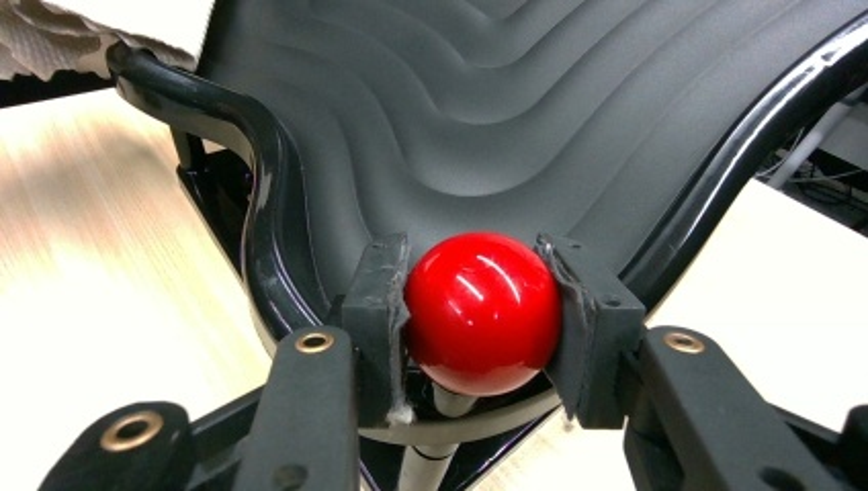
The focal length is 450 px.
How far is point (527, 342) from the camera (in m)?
0.081
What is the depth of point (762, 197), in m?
0.390
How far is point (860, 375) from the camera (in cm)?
26.4
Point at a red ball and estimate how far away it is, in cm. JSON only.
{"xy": [480, 293], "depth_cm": 8.2}
